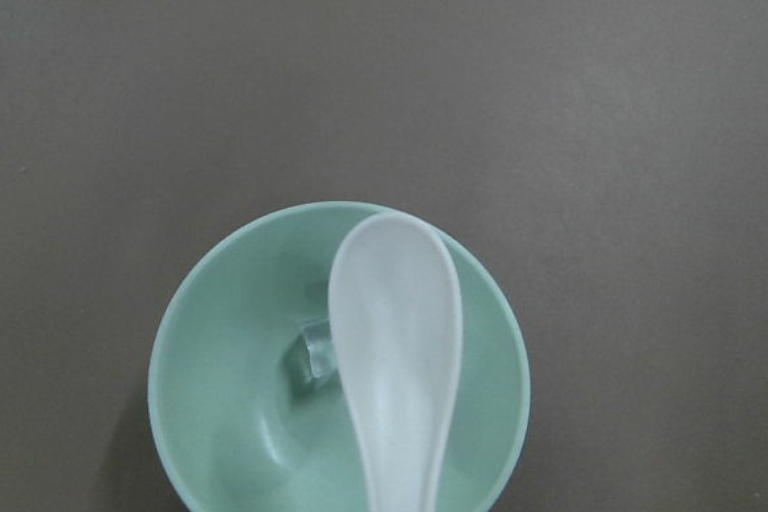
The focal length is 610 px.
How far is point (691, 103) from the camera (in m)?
0.33
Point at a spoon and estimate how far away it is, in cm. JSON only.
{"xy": [395, 372], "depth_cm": 17.8}
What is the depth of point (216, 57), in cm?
33.5
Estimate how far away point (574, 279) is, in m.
0.29
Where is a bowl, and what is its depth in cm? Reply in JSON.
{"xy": [192, 383], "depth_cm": 23.9}
